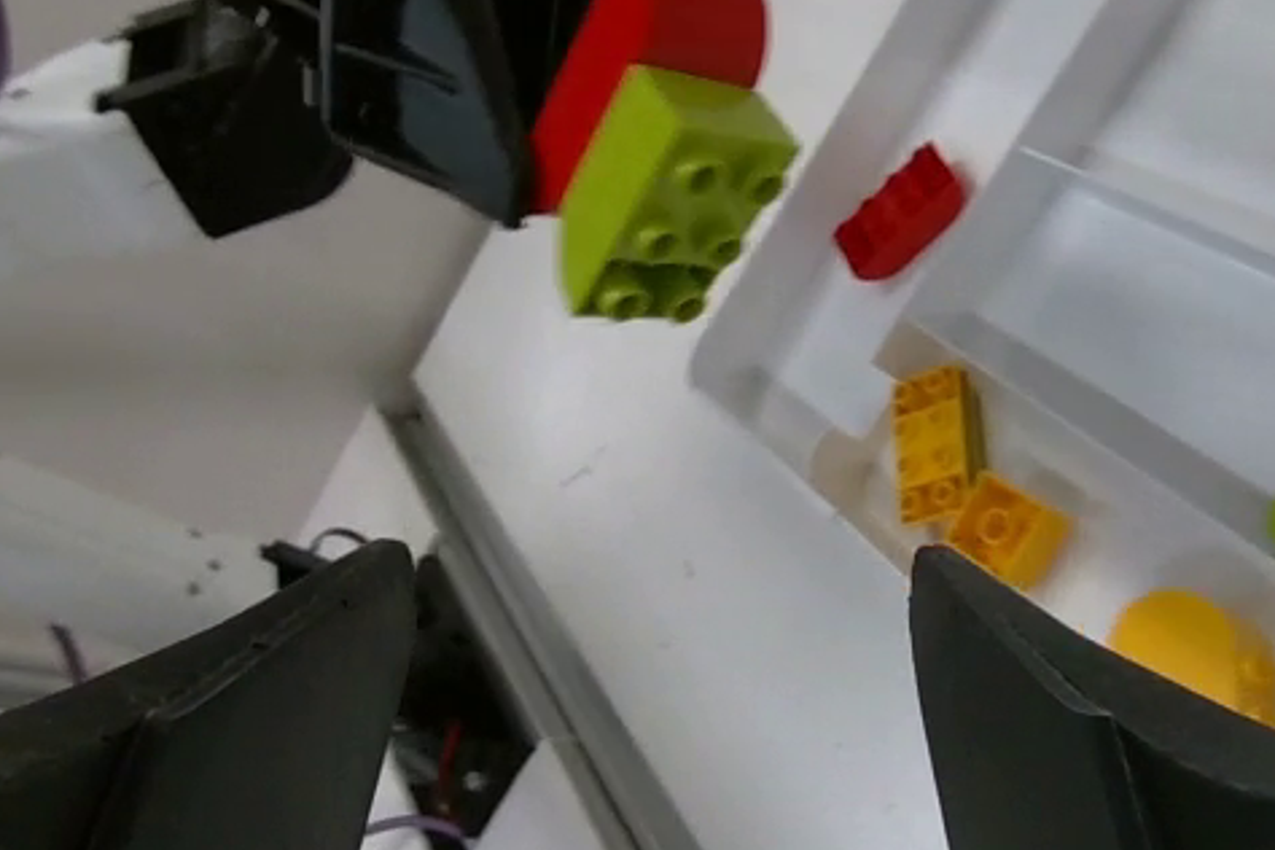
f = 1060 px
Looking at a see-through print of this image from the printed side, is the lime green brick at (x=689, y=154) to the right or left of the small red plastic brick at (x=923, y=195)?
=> left
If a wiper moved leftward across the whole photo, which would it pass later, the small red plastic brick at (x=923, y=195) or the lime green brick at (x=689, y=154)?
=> the lime green brick
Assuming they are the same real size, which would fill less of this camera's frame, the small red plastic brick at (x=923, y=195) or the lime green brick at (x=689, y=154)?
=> the small red plastic brick
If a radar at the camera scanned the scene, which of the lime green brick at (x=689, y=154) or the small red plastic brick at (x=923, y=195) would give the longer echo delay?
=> the small red plastic brick
